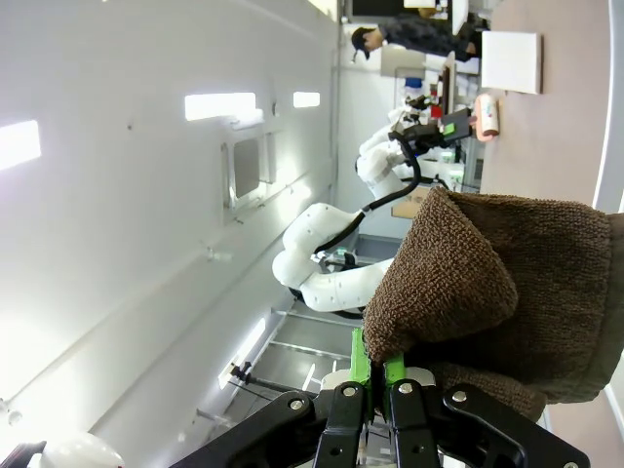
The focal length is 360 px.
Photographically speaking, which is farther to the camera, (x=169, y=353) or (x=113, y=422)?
(x=169, y=353)

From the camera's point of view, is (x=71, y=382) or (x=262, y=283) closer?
(x=71, y=382)

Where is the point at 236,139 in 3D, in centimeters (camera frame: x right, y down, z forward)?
(-62.2, -93.2, 302.8)

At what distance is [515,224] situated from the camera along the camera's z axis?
11.3 centimetres

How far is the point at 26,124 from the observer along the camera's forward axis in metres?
1.194

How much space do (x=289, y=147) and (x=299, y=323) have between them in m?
2.172

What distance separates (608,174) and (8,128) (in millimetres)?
1860

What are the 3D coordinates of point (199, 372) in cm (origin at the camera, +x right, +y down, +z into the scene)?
(-93.1, 111.3, 286.7)

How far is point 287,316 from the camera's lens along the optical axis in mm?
4512

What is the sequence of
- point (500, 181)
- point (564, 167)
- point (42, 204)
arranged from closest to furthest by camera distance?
point (564, 167), point (500, 181), point (42, 204)

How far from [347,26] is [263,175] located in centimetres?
388.3

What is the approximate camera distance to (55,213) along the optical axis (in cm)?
144.2

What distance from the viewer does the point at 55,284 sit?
1.474 m

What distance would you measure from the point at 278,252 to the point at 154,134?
2.393m

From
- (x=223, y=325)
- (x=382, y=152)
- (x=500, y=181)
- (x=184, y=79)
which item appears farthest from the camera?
(x=223, y=325)

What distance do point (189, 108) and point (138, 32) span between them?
717 mm

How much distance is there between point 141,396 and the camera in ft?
7.125

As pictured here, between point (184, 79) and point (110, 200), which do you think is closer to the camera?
point (110, 200)

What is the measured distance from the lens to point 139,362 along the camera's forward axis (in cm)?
213.7

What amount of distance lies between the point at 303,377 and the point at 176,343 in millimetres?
1630

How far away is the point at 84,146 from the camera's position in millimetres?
1560

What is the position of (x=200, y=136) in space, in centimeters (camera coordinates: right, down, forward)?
(-80.4, -82.5, 253.5)

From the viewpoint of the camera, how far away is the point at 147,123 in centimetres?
198.6
